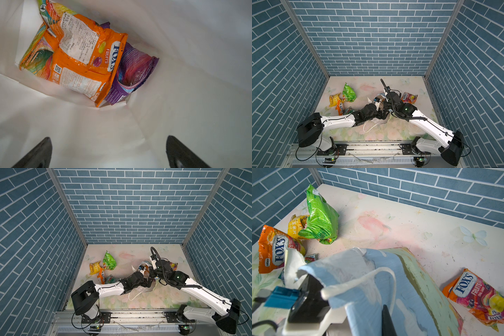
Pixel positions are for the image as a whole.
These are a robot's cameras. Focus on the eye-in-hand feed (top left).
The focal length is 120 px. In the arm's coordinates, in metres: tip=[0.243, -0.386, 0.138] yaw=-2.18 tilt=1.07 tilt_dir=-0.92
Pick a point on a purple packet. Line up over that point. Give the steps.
Purple packet: at (135, 68)
Going straight down, the gripper lands at: (72, 141)
Offset right in the picture ~ 0.072 m
Offset up in the picture ~ 0.101 m
Picture right, in the arm's axes = (cos(yaw), sin(yaw)) = (cos(-2.18), sin(-2.18)) = (-0.572, -0.820)
Picture up, in the arm's axes = (-sin(yaw), cos(yaw)) = (0.820, -0.572)
Move = offset right * picture right + offset up * picture up = 0.072 * (-0.572, -0.820) + 0.101 * (0.820, -0.572) = (0.042, -0.117) m
Goal = tip + move = (0.243, -0.386) + (0.042, -0.117) = (0.285, -0.503) m
Length of the move = sqrt(0.042**2 + (-0.117)**2) = 0.124 m
Lined up before the move (within 0.02 m)? 0.124 >= 0.02, so no
